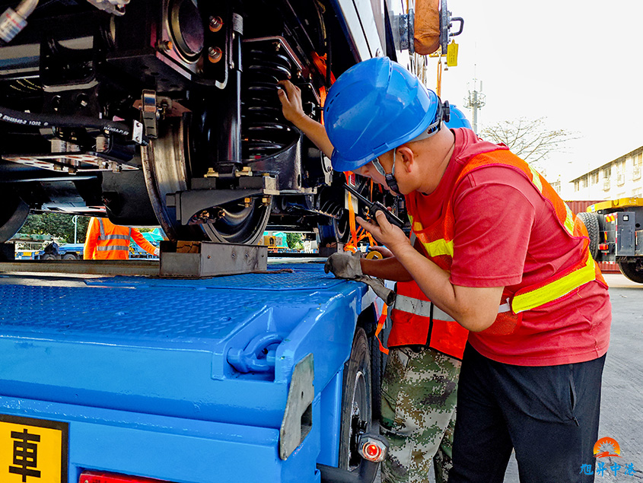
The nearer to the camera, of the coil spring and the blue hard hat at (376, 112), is the blue hard hat.
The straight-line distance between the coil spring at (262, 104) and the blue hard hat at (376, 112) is 0.75 metres.
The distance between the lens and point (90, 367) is 1.10 metres.
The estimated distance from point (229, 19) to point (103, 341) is 1.02 metres.
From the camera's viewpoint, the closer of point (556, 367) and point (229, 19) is point (556, 367).
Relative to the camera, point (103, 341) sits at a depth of 1.10 metres.
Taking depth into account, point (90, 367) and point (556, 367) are 1.01 metres apart.
